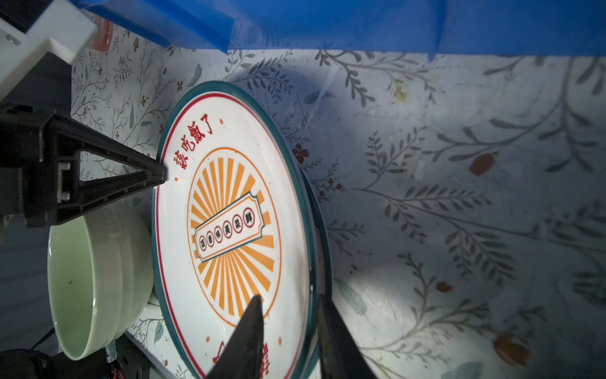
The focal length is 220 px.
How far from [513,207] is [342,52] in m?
0.121

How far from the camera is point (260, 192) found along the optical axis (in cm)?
14.1

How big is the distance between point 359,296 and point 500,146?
0.341 ft

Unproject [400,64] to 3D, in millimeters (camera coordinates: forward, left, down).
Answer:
(124, -55, -67)

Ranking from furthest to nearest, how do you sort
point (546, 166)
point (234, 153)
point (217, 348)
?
1. point (217, 348)
2. point (234, 153)
3. point (546, 166)

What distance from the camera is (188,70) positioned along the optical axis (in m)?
0.221

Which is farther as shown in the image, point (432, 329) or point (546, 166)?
point (432, 329)

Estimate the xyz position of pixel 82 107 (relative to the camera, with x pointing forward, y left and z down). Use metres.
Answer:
(0.381, 0.419, -0.146)

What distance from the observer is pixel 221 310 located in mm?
174

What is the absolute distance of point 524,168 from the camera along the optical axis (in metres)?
0.101

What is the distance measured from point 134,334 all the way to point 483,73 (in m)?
0.433

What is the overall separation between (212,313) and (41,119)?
0.570 ft

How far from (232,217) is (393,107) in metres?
0.128

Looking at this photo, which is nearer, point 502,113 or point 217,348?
point 502,113

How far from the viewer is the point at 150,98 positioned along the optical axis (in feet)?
0.852

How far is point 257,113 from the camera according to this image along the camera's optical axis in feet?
0.381

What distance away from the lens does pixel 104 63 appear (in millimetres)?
329

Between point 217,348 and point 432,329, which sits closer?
point 432,329

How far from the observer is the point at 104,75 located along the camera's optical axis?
330 mm

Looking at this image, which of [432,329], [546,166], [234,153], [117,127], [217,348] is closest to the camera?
[546,166]

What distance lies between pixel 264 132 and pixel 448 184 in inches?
3.90

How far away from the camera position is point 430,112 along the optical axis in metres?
0.118

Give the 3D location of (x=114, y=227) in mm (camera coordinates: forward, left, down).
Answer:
(203, 186, 35)
